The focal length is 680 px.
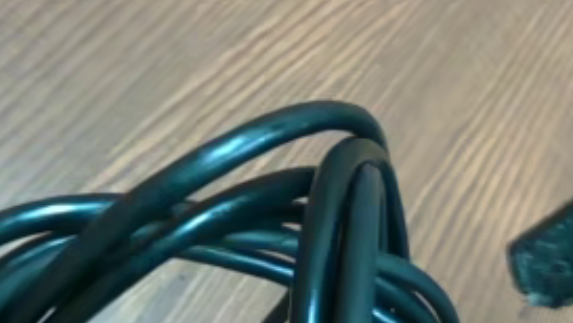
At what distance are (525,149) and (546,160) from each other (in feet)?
0.07

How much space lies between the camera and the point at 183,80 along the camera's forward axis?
454 mm

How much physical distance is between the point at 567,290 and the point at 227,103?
31.5 cm

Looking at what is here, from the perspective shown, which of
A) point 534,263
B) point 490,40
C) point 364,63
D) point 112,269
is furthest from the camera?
point 490,40

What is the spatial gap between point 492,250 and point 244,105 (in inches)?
7.86

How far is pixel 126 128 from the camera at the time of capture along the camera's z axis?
0.42 m

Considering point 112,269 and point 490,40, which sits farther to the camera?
point 490,40

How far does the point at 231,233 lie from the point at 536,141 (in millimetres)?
489

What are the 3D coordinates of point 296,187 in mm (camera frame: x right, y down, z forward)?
(2, 4, 107)

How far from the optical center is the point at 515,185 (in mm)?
512

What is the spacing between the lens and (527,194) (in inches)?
20.20

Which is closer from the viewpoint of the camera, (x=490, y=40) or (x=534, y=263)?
(x=534, y=263)

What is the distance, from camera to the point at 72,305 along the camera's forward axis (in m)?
0.10

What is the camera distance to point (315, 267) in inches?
3.53

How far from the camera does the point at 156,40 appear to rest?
46.2 cm

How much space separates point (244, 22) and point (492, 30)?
0.23 m

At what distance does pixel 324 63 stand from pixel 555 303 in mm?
351

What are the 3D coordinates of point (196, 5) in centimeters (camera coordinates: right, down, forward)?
(-6.1, -10.5, 48.9)

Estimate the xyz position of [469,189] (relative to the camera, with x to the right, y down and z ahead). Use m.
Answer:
(0.134, 0.021, 0.494)

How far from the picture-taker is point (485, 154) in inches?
20.38

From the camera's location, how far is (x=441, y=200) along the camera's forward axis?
480 mm

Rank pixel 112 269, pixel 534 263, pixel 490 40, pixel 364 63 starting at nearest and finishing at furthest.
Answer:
pixel 112 269
pixel 534 263
pixel 364 63
pixel 490 40
